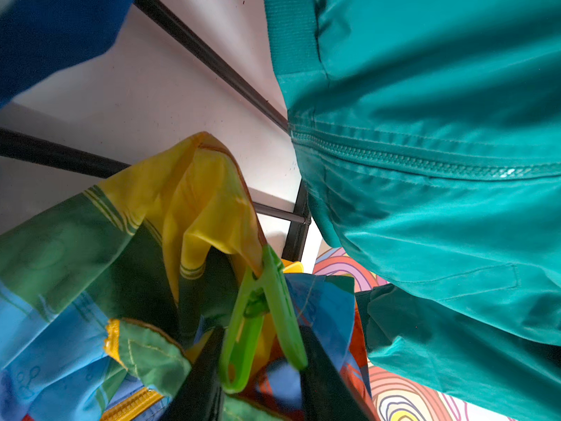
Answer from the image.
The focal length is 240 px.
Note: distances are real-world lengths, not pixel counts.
The spot at pixel (137, 234) from the spot at pixel (397, 184), distance?
0.165 metres

how far away is the spot at pixel (480, 303) from the spot at pixel (457, 275)
0.039 metres

Could you figure out which of the spot at pixel (135, 225) and the spot at pixel (435, 281) is farther away?
the spot at pixel (435, 281)

What's the camera-distance offset of the spot at pixel (457, 275) beyond the spot at pixel (444, 220)?
0.036 metres

Work out which of the spot at pixel (480, 303) and the spot at pixel (137, 234) is closer to the camera.
the spot at pixel (137, 234)

What's the depth of the spot at pixel (397, 184) in this frame?
0.160 metres

How far are the spot at pixel (444, 220) and the spot at pixel (135, 225) from each other?
0.190 metres

